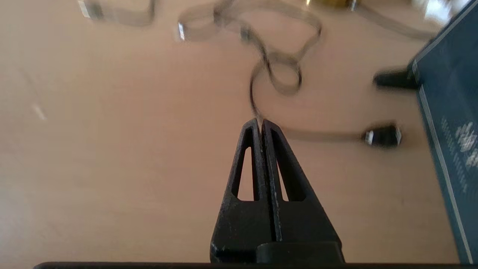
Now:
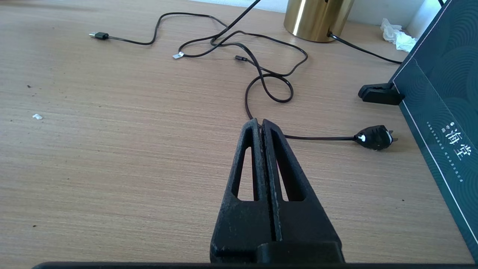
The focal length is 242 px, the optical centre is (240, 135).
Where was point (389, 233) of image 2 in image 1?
[385, 234]
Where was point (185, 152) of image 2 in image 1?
[188, 150]
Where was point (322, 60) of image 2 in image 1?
[337, 34]
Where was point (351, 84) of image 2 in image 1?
[367, 66]
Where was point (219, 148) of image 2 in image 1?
[223, 145]
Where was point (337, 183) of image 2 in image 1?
[340, 182]
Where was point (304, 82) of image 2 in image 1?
[315, 62]
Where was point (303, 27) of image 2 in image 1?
out of view
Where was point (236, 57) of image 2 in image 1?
[241, 33]
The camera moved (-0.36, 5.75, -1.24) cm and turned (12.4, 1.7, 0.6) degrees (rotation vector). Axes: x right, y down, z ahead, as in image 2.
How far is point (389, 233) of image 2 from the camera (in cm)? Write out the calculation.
Match in image 1: (385, 234)
Lens distortion: small
Corrected for the turn = (385, 234) rotated by (-12.4, -1.7, -0.6) degrees = (394, 298)
Disparity in y = 298 - 233 = 65 px
Pixels from centre = 298 - 135 = 163 px
Depth = (focal length * move down - pixels from centre * move ahead) / disparity = (242 * 5.75 - 163 * (-1.24)) / 65 = (1391.5 - (-202.12)) / 65 = 1593.62 / 65 = 24.5 cm
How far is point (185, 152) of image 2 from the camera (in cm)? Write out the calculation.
Match in image 1: (188, 150)
Lens distortion: small
Corrected for the turn = (188, 150) rotated by (-12.4, -1.7, -0.6) degrees = (179, 205)
Disparity in y = 205 - 152 = 53 px
Pixels from centre = 205 - 135 = 70 px
Depth = (focal length * move down - pixels from centre * move ahead) / disparity = (242 * 5.75 - 70 * (-1.24)) / 53 = (1391.5 - (-86.8)) / 53 = 1478.3 / 53 = 27.9 cm
